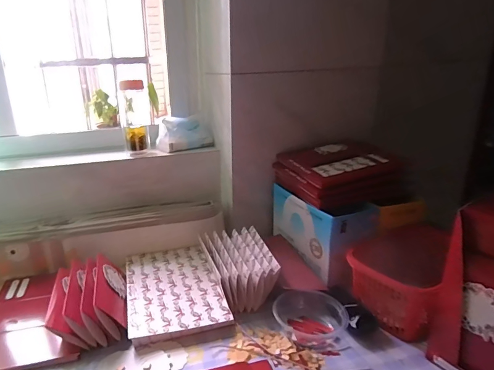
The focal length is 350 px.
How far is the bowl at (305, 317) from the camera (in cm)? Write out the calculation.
Opposite edges: (274, 317), (349, 317)
Physical size: about 12.5 cm
Apparent size = 349 - 274 = 75 px
Depth = focal length * physical size / apparent size = 350 * 12.5 / 75 = 58.3 cm
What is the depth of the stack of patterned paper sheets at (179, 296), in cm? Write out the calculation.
Opposite edges: (127, 336), (232, 313)
Physical size: about 21.4 cm
Apparent size = sqrt((232 - 127)^2 + (336 - 313)^2) = 107 px
Depth = focal length * physical size / apparent size = 350 * 21.4 / 107 = 70.0 cm
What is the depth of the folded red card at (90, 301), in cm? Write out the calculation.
Opposite edges: (87, 259), (87, 349)
Physical size: about 16.1 cm
Apparent size = 349 - 259 = 90 px
Depth = focal length * physical size / apparent size = 350 * 16.1 / 90 = 62.6 cm
